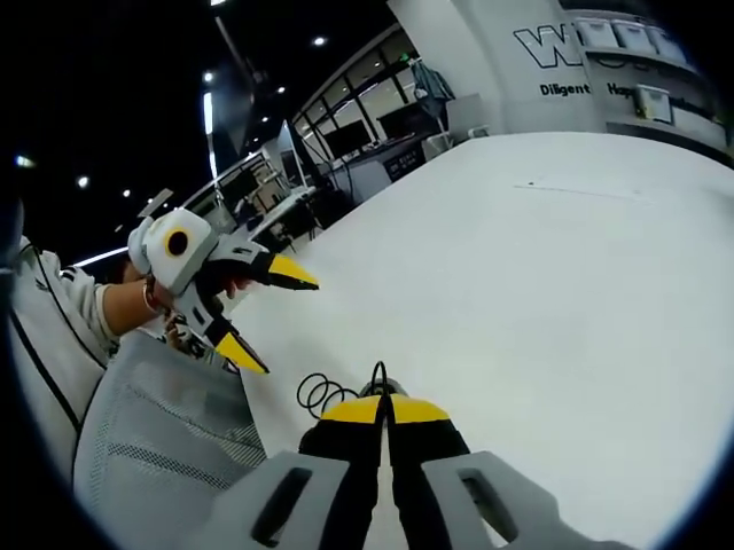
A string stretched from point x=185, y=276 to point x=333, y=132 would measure 269 cm.
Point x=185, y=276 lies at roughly 19 cm from the camera.
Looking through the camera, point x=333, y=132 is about 229 cm away.
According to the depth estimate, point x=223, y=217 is 444 cm from the camera.
